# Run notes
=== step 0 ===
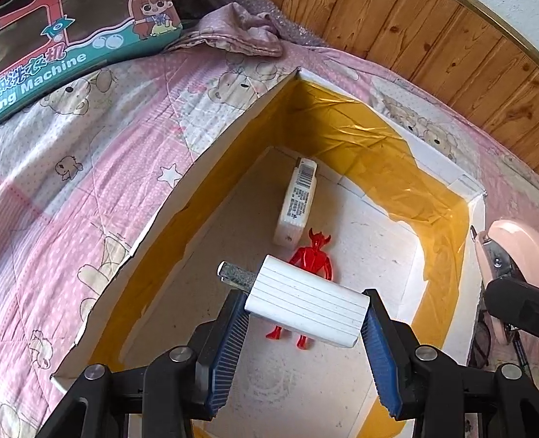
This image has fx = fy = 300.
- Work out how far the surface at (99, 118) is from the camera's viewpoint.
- Approximately 31.0 cm
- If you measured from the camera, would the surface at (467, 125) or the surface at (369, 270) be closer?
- The surface at (369, 270)
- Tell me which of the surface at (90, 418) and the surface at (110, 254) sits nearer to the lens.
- The surface at (90, 418)
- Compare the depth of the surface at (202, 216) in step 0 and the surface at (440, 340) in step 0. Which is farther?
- The surface at (202, 216) in step 0
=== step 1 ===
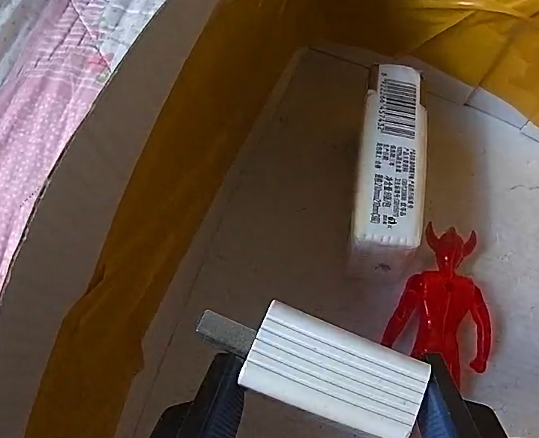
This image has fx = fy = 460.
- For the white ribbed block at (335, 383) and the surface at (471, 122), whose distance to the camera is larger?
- The surface at (471, 122)
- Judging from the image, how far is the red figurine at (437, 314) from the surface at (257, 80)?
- Approximately 12.2 cm
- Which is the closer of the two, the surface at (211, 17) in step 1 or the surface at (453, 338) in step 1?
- The surface at (211, 17) in step 1
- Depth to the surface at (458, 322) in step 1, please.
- Approximately 17.8 cm
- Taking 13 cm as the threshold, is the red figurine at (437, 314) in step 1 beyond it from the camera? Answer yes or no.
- Yes
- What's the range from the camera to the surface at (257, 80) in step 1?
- Approximately 18.6 cm
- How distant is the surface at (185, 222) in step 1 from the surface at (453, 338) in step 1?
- Approximately 11.8 cm
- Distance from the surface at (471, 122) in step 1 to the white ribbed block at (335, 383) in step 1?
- Approximately 17.8 cm
